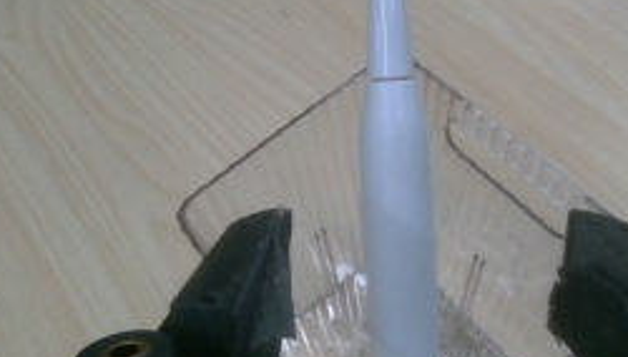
Input: What's the range from the camera to the surface at column 626, row 49?
Output: approximately 33.1 centimetres
Input: In this image, which is closer: the surface at column 149, row 184 or the container at column 259, row 174?
Output: the container at column 259, row 174
Input: What depth would a depth sensor at the camera report for the toothbrush at column 398, row 237?
Output: approximately 17.1 centimetres
